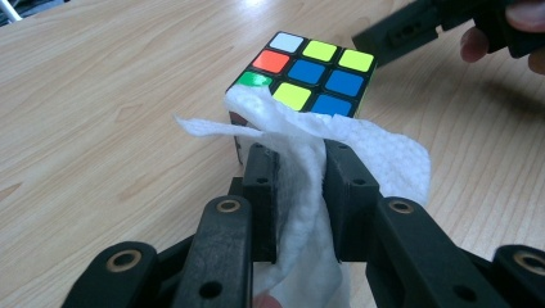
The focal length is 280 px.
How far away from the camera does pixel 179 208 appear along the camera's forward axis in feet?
0.502

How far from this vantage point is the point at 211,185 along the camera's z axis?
0.161m

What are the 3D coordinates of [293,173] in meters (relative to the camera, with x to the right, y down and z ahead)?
(0.007, 0.006, 0.087)

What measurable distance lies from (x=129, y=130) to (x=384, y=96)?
0.180 m

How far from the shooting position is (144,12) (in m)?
0.276

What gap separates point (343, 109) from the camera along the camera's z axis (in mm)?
120

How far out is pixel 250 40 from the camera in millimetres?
244

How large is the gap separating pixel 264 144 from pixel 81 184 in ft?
0.434

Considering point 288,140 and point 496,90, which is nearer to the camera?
point 288,140

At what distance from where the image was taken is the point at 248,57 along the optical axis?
0.231 meters

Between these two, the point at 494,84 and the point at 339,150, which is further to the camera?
the point at 494,84

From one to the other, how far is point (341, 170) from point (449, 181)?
12.0 cm

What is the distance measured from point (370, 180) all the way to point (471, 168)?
13.4 cm

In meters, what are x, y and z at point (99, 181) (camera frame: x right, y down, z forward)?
(-0.102, 0.016, 0.164)

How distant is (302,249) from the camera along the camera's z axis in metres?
0.081

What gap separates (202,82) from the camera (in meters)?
0.213

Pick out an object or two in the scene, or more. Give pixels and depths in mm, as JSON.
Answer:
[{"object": "white wipe", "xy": [309, 136], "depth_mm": 88}, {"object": "puzzle cube", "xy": [306, 71], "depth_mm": 120}]
